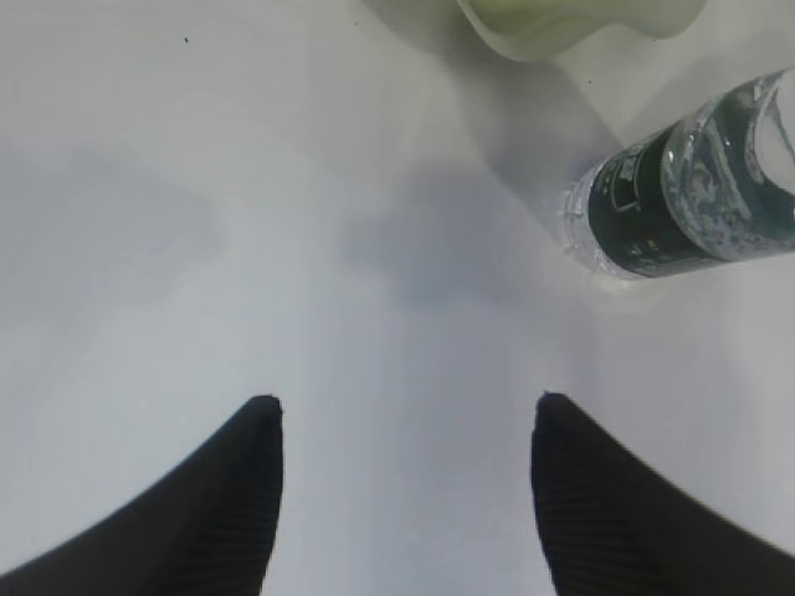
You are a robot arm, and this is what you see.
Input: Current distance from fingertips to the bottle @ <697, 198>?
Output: 132 millimetres
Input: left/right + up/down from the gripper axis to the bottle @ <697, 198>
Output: right by 92 millimetres and up by 26 millimetres
